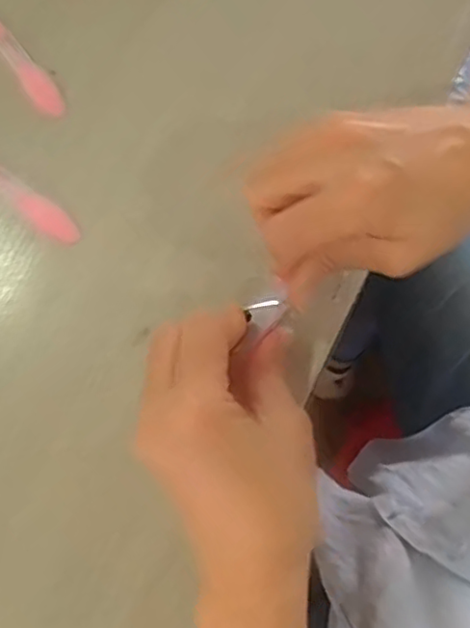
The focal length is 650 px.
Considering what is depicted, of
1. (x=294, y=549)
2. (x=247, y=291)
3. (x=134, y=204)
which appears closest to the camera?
(x=294, y=549)

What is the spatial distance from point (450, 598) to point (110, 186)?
252mm

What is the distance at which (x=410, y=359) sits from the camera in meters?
0.549

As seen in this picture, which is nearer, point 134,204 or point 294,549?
point 294,549

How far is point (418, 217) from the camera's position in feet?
0.828

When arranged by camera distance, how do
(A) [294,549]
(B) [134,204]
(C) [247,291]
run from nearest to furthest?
(A) [294,549], (C) [247,291], (B) [134,204]

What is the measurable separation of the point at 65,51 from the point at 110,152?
2.51 inches

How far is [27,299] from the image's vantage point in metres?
0.332

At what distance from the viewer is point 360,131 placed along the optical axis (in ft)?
0.818

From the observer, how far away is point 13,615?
0.991ft

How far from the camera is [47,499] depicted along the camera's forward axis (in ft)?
1.028

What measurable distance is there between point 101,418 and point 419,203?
17.9cm

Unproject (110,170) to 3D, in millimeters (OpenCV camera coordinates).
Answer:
(-66, -76, 347)

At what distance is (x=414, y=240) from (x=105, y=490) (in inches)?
7.18

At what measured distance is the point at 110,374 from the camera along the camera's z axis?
12.70 inches

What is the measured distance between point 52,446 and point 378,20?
0.290 metres

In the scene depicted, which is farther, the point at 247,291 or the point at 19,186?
the point at 19,186

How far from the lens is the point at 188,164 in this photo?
343 millimetres

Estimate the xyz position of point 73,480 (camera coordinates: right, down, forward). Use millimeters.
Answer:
(-77, 80, 314)

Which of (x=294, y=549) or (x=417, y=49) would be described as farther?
(x=417, y=49)

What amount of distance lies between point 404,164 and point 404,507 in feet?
0.715

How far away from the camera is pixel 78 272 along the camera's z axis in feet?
1.101

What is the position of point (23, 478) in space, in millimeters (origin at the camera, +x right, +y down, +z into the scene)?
(-102, 80, 316)
